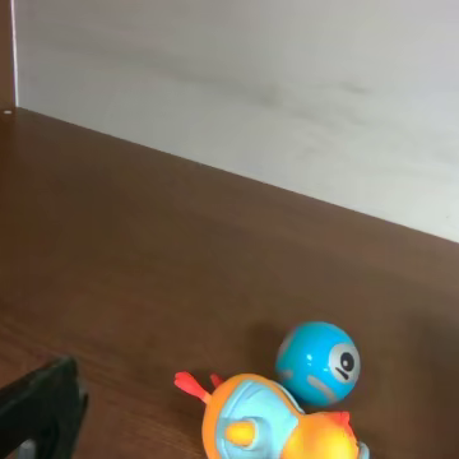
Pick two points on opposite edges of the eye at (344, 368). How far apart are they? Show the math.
Physical size ≈ 2.6 cm
Opposite edges: (344, 343), (344, 383)
Size in pixels = 383 − 343 = 40 px
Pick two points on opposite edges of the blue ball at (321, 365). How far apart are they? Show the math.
Physical size ≈ 5.4 cm
Opposite edges: (287, 338), (351, 389)
Size in pixels = √((351 − 287)² + (389 − 338)²) = 82 px
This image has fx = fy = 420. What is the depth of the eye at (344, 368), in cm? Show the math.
Distance from the camera = focal length × physical size ÷ size in pixels = 420 × 2.6 ÷ 40 = 27.3 cm
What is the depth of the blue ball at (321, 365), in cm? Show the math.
Distance from the camera = focal length × physical size ÷ size in pixels = 420 × 5.4 ÷ 82 = 27.7 cm
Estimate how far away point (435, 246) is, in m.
0.588
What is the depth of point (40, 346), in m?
0.293
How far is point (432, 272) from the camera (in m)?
0.520
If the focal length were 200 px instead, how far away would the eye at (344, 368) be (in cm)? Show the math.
Distance from the camera = focal length × physical size ÷ size in pixels = 200 × 2.6 ÷ 40 = 13.0 cm
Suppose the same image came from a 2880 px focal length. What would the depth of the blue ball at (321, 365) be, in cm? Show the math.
Distance from the camera = focal length × physical size ÷ size in pixels = 2880 × 5.4 ÷ 82 = 189.7 cm
